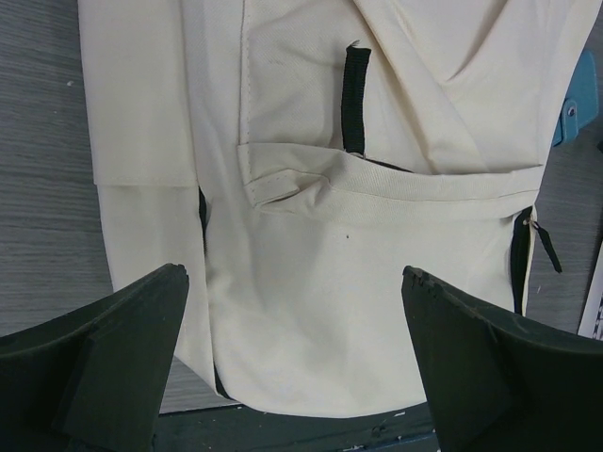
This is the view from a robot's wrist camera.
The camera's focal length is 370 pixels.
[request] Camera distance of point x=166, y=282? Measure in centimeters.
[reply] I'd estimate 12.4 cm.
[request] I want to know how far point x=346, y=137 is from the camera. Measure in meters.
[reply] Its depth is about 0.180 m.
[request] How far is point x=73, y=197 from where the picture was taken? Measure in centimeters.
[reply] Approximately 22.1 cm.
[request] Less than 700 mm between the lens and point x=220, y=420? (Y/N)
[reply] Y
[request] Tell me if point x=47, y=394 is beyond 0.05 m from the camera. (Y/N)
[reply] Y
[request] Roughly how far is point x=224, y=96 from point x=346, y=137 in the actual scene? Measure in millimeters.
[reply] Approximately 62 mm.
